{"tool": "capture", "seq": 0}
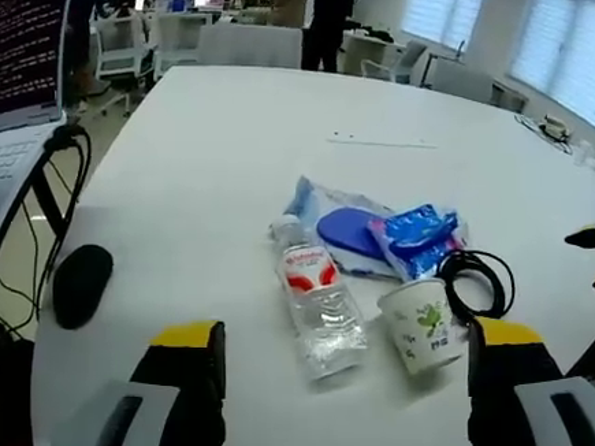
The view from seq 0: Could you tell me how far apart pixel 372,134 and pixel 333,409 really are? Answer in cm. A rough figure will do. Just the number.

57

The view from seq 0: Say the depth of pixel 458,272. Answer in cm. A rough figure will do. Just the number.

34

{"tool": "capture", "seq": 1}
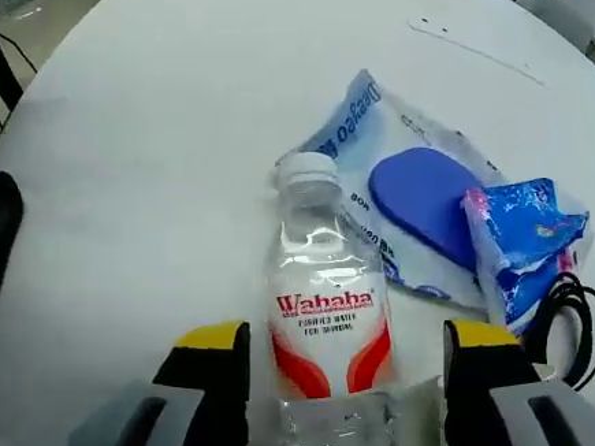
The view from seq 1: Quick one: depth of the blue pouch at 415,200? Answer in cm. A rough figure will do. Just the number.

17

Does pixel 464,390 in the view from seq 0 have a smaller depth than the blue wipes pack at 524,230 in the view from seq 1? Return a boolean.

false

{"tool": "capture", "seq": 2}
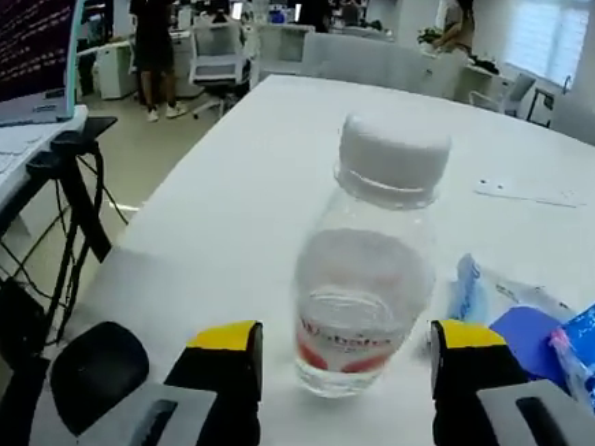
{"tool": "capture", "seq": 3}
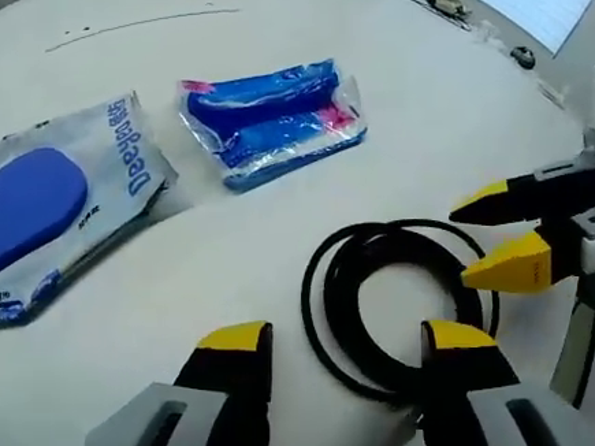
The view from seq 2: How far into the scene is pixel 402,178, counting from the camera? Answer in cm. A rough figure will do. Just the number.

7

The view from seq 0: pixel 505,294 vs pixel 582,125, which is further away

pixel 582,125

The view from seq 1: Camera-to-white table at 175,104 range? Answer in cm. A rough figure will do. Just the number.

19

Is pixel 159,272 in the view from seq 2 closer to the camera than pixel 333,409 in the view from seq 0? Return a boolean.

false

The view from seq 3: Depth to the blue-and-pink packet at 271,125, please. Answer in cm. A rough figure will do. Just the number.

19

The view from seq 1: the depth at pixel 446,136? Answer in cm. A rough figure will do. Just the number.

20

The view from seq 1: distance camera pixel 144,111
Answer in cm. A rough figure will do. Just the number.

19

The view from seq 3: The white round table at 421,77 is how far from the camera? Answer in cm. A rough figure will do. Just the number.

34

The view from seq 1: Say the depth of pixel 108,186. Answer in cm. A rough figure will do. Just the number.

16

